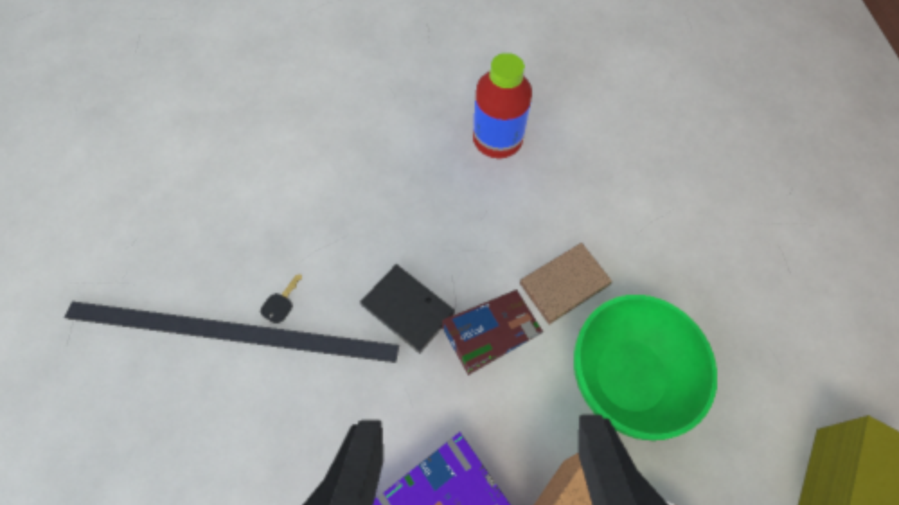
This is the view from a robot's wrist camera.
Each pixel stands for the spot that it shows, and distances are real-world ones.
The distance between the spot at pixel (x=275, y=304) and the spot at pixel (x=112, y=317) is 13.2 cm.
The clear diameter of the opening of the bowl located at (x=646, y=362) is 10.4 cm.
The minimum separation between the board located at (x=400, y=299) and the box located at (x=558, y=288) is 6.4 cm.
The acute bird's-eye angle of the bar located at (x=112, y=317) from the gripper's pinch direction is 8°.
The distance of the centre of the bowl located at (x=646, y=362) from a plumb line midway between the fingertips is 17.1 cm.
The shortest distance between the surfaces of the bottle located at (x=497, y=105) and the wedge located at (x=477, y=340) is 14.1 cm.
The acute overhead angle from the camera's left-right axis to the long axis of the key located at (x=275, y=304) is 62°.
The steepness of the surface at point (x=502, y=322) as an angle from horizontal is 18°.
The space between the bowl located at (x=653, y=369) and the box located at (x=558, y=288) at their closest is 2.4 cm.
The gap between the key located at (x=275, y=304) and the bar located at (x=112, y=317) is 0.5 cm.
